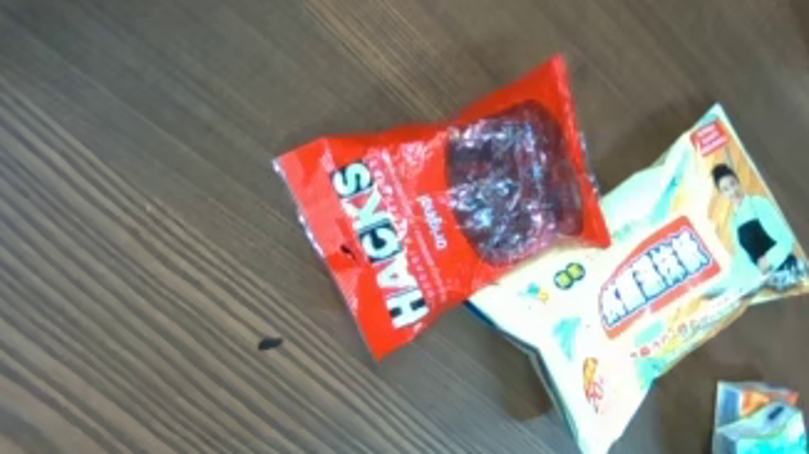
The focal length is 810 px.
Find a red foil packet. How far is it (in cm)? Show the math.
Position in the image: (442, 199)
Edges: (327, 259), (580, 133)
Apparent size = √((580 − 327)² + (259 − 133)²) = 283 px
Actual size ≈ 15.3 cm
Distance = focal length × actual size / apparent size = 810 × 15.3 / 283 = 43.8 cm
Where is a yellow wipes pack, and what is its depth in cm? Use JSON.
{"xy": [614, 308], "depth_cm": 47.8}
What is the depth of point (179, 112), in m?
0.384
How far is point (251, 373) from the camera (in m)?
0.410
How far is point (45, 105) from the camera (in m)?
0.358
